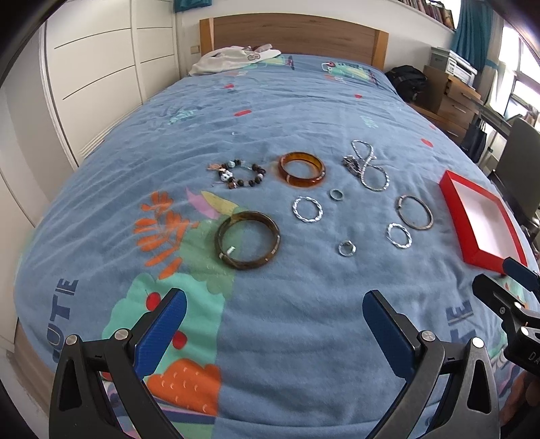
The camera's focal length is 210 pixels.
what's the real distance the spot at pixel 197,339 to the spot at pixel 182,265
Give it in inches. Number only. 3.4
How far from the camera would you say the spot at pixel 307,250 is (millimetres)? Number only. 236
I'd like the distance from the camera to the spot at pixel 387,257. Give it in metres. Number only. 0.227
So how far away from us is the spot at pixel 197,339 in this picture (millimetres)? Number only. 173
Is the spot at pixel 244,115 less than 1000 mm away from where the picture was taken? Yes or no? Yes
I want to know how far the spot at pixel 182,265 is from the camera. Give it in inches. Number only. 8.6
